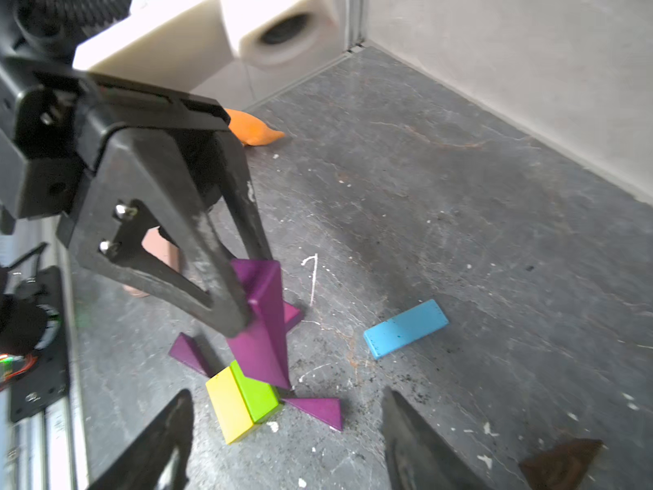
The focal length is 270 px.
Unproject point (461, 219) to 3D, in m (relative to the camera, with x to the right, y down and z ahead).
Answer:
(0.175, -0.032, 0.391)

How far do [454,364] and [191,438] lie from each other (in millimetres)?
286

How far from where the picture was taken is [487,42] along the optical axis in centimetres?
45.8

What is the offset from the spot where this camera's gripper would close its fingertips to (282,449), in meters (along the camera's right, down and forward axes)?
(-0.033, 0.139, 0.174)

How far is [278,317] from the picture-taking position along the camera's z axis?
0.425ft

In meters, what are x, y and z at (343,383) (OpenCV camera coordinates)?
(0.016, 0.138, 0.297)

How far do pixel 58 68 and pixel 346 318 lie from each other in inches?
12.05

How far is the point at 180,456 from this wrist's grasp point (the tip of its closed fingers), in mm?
38

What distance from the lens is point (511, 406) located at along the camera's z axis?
0.942ft

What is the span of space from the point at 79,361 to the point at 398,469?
16.44 inches

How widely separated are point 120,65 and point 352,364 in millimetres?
300

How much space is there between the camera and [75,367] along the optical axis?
0.312 m

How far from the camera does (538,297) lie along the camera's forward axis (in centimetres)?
33.7

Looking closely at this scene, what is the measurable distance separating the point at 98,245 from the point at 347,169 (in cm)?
38.6

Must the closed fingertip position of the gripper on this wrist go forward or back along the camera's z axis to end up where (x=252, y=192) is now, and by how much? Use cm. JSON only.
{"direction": "forward", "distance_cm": 4.7}

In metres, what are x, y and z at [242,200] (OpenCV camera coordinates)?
(-0.043, -0.021, 0.134)

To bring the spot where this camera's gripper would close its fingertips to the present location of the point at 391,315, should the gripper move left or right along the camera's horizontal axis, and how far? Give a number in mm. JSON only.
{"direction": "right", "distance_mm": 85}

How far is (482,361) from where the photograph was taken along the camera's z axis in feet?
1.004

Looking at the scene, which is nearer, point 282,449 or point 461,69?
point 282,449

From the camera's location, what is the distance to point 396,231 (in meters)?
0.386

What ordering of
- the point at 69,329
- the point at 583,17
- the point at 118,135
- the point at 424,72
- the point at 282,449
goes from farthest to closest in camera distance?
the point at 424,72 → the point at 583,17 → the point at 69,329 → the point at 282,449 → the point at 118,135

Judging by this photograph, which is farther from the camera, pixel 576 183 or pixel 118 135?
pixel 576 183

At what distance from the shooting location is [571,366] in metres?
0.303

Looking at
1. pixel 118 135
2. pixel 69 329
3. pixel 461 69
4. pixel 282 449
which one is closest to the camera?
pixel 118 135

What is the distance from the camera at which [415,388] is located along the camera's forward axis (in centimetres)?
29.5

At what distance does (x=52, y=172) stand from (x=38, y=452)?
379 millimetres

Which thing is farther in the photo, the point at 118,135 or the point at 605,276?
the point at 605,276
